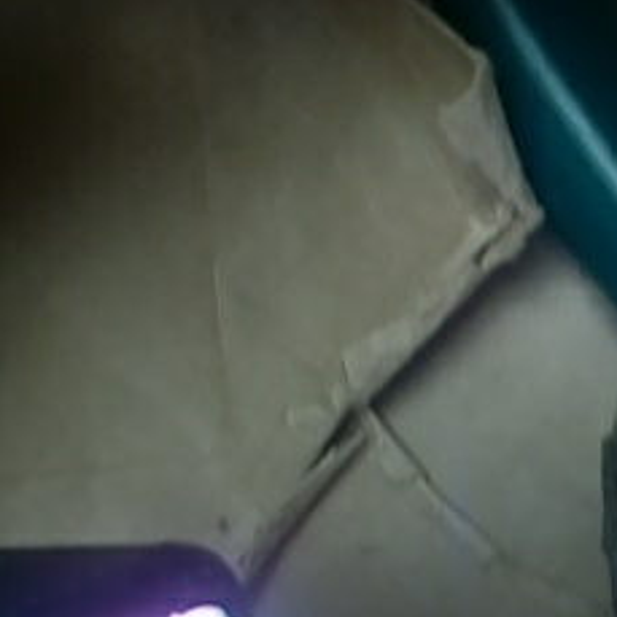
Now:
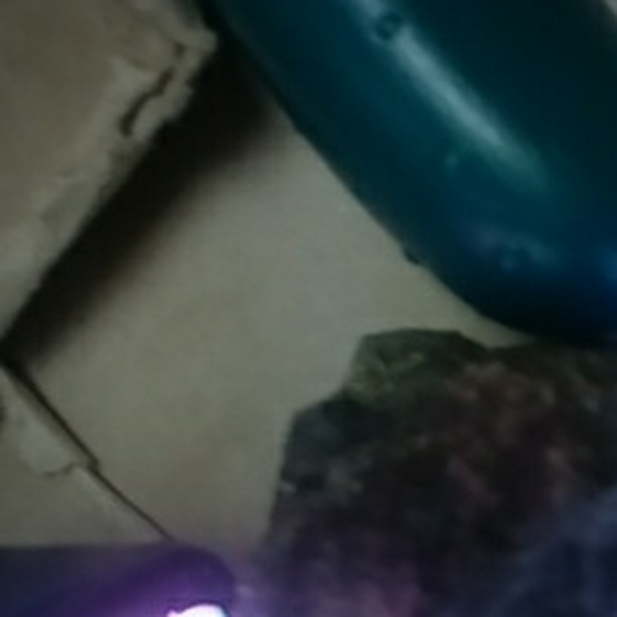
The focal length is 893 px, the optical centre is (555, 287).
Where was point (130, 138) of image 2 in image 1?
[480, 268]
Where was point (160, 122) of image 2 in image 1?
[501, 260]
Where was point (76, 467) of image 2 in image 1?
[418, 477]
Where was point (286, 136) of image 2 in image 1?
[564, 266]
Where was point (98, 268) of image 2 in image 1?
[434, 347]
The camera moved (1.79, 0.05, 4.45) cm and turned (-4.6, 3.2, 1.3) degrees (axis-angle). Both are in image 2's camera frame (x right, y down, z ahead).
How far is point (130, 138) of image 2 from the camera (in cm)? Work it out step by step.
In image 1: (480, 268)
Lens distortion: too large to triangulate
Depth by eye ≈ 7.0 cm
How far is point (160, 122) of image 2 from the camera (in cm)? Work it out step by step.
In image 1: (501, 260)
Lens distortion: too large to triangulate
Depth by eye ≈ 6.9 cm
